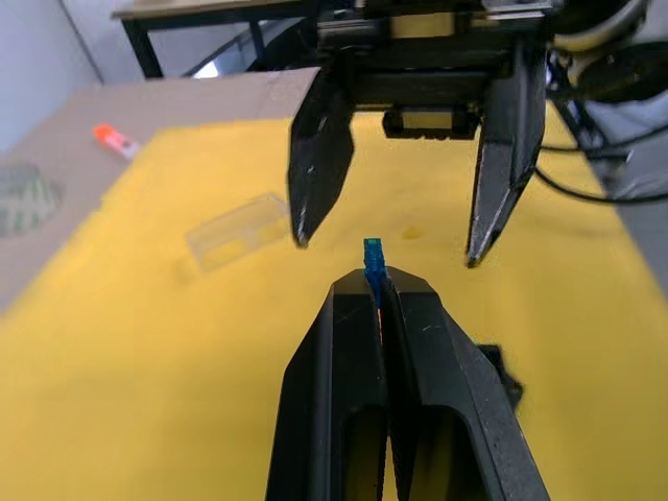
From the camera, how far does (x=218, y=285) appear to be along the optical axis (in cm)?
33.0

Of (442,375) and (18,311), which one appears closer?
(442,375)

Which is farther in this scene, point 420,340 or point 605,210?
point 605,210

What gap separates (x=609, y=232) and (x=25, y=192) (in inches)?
22.06

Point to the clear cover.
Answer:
(236, 231)

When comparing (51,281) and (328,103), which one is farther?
(51,281)

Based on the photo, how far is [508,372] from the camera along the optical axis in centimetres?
24.3

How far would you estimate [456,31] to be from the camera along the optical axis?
0.133 metres

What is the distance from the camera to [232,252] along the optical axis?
1.148ft

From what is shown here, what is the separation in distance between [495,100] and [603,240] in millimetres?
245

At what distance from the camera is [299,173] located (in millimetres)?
135

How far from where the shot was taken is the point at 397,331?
0.073 m

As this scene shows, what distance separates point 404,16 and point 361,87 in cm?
3.0

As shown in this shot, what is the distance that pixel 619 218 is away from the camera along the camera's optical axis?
12.90 inches

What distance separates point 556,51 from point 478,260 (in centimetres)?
26.6

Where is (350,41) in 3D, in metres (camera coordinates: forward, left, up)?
(0.145, -0.006, 0.072)

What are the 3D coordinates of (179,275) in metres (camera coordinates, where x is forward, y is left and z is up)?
(0.345, 0.127, -0.024)

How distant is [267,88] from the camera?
66.0 centimetres
